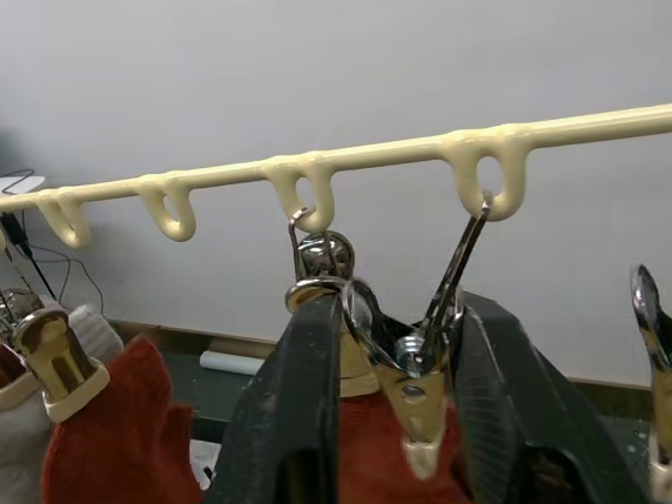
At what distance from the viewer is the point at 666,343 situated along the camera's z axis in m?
0.106

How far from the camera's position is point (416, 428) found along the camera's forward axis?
0.379 ft

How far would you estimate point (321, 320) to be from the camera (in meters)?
0.084

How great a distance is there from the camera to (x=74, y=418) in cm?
16.6

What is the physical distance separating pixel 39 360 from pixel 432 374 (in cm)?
14.1

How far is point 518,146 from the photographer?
96mm

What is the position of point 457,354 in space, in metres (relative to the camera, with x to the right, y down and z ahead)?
(0.025, 0.021, 0.092)

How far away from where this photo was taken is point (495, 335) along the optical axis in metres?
0.077

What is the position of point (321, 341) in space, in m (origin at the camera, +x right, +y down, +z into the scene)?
(-0.002, 0.015, 0.078)

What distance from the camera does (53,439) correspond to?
17.0 cm

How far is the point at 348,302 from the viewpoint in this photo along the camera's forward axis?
10.2 centimetres

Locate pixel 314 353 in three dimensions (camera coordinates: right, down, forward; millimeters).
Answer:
(-3, 17, 75)

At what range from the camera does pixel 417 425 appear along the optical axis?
11.3 cm
